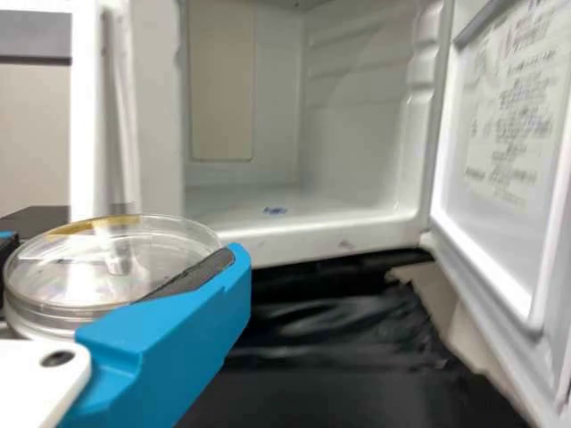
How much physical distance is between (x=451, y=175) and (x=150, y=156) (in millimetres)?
272

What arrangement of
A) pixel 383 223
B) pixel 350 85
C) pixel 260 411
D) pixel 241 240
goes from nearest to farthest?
pixel 260 411 → pixel 241 240 → pixel 383 223 → pixel 350 85

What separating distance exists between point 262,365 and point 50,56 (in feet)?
0.989

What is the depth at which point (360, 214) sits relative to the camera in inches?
16.36

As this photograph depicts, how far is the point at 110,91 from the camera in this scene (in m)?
0.327

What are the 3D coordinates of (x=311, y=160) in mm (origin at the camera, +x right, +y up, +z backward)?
(39, 78, -587)

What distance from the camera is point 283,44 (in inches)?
22.87

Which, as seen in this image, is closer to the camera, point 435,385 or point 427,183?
point 435,385

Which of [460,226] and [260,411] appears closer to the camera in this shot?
[260,411]

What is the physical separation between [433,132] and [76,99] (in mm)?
320

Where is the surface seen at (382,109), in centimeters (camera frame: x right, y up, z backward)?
(10.9, 11.7, -45.2)

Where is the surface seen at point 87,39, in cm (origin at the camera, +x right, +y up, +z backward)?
(-15.6, 13.7, -31.9)

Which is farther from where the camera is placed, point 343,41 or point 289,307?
point 343,41

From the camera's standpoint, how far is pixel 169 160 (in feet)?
0.944

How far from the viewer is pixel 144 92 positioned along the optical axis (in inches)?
10.71

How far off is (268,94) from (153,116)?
337 millimetres

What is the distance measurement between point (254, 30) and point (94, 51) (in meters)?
0.297

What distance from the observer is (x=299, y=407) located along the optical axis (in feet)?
0.865

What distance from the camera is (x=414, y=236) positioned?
1.358ft

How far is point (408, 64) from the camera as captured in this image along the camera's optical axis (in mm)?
416

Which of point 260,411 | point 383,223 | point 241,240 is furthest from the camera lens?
point 383,223

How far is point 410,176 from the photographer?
1.364 ft

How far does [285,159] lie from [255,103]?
0.094 m
